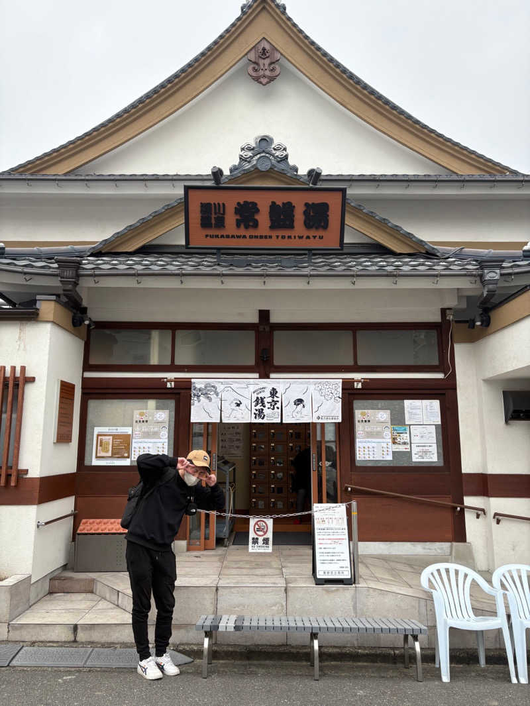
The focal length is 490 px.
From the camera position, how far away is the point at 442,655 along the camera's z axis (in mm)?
4758

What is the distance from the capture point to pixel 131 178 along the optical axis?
30.0 feet

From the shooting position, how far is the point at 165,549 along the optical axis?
182 inches

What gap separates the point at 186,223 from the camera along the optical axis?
715 centimetres

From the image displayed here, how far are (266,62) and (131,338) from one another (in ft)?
21.4

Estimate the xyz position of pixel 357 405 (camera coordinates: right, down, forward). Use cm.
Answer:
(144, 82, 763)

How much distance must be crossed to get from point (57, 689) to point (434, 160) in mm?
10021

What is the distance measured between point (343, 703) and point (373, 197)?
813cm

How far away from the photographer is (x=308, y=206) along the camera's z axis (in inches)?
284

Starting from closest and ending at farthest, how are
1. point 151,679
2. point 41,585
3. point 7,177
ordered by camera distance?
point 151,679, point 41,585, point 7,177

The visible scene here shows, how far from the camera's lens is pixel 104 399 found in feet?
25.0

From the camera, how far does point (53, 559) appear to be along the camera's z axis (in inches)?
257

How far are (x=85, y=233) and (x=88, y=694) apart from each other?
25.5ft

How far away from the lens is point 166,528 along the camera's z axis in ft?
15.0

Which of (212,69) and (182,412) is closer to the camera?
(182,412)

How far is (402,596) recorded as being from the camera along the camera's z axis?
550 centimetres

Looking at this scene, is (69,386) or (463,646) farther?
(69,386)

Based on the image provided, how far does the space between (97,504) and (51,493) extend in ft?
3.30

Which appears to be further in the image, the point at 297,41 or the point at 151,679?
the point at 297,41

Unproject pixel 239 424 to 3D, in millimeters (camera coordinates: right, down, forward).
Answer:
(-597, 1682, 11445)

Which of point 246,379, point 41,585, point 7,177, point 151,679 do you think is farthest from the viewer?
point 7,177

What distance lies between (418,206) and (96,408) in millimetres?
7057

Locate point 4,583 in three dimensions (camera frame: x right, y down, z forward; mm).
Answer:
(-2902, 2570, 5445)
